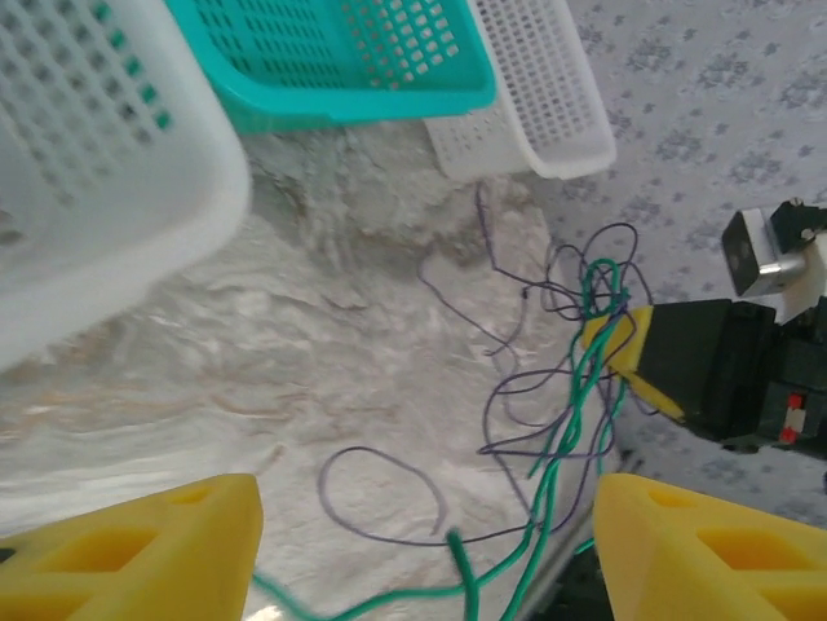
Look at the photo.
Prompt: To blur out the part of the white basket near <124, 175> for privacy, which half of the image should I blur, right or left?
Response: left

Prompt: If a marble started at the white basket near <124, 175> and rolled straight toward the right edge of the photo, would it cross the photo's centre line?
Response: yes

